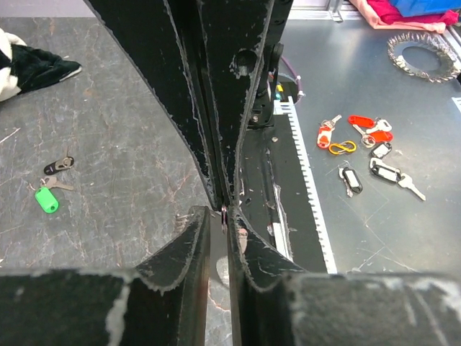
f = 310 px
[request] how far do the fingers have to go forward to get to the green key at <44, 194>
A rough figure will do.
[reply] 8 inches
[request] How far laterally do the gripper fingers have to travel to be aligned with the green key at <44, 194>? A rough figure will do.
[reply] left 10 inches
